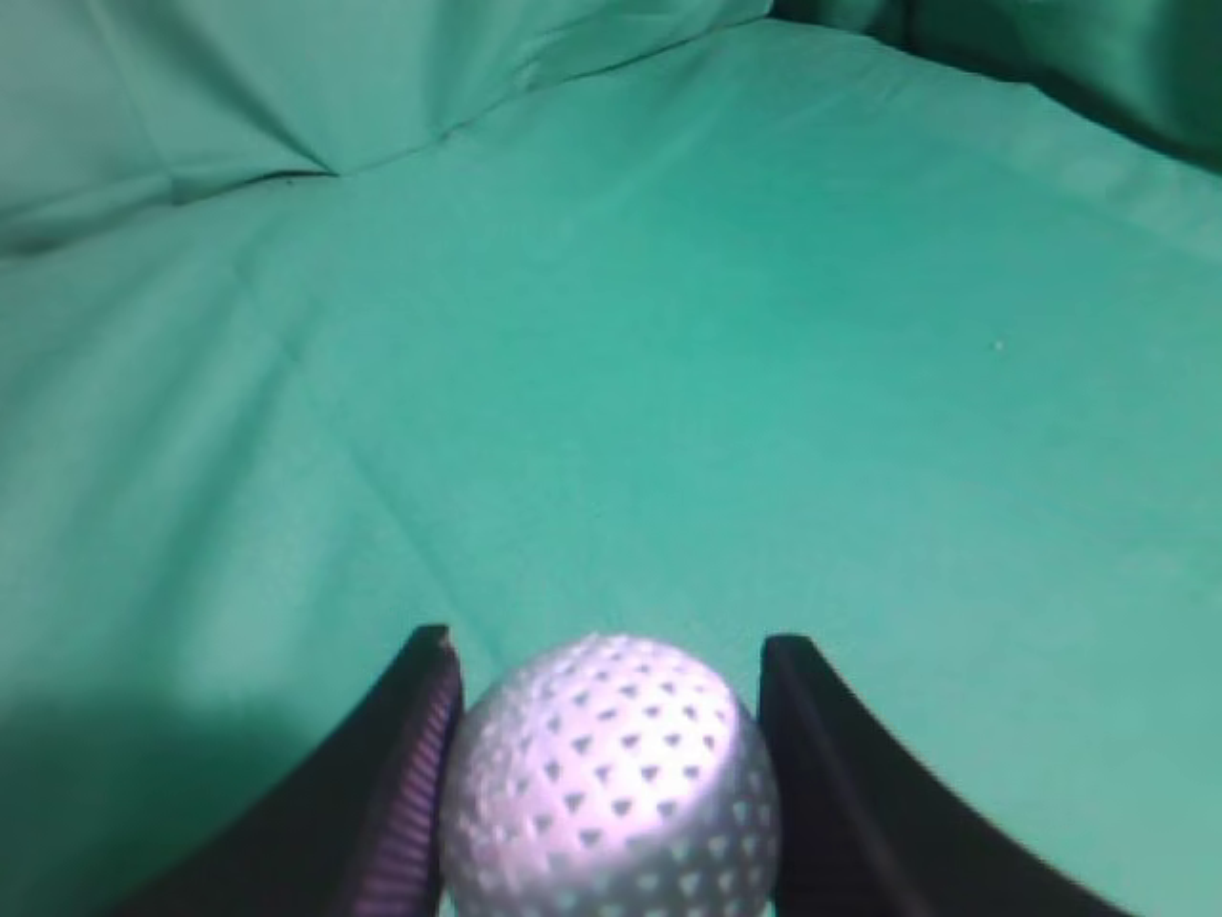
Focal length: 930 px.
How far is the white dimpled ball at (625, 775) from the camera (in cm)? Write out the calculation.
True span ≈ 3.4 cm
Opposite edges: (449, 775), (774, 775)
Span in the image = 774 − 449 = 325 px
Distance = focal length × true span / span in the image = 930 × 3.4 / 325 = 9.7 cm
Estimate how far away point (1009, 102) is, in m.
0.431
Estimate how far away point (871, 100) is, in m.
0.442
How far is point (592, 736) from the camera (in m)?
0.095
